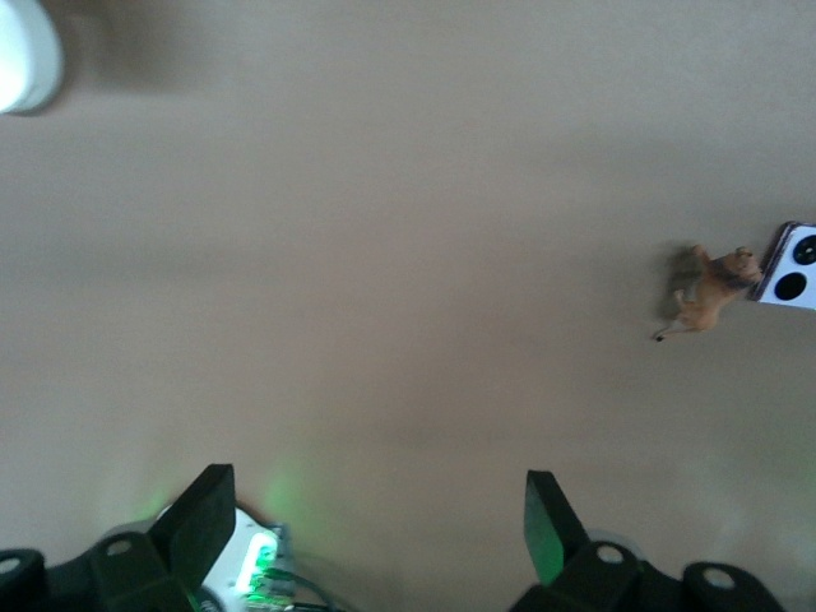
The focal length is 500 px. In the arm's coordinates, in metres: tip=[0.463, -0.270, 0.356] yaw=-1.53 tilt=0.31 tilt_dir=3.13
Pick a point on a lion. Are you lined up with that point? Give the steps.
Lion: at (708, 290)
Where the gripper would land: (406, 234)
Offset right in the image ~ 0.287 m
Offset up in the image ~ -0.046 m
Image right, in the arm's axes = (cos(yaw), sin(yaw)) = (cos(-1.53), sin(-1.53)) = (0.041, -0.999)
Image up, in the arm's axes = (-sin(yaw), cos(yaw)) = (0.999, 0.041)
Move = offset right * image right + offset up * image up = 0.287 * (0.041, -0.999) + (-0.046) * (0.999, 0.041) = (-0.034, -0.289) m
Target = tip + move = (0.463, -0.270) + (-0.034, -0.289) = (0.429, -0.559) m
Distance to move = sqrt((-0.034)**2 + (-0.289)**2) = 0.291 m
Lined up (within 0.02 m)? 0.291 >= 0.02, so no
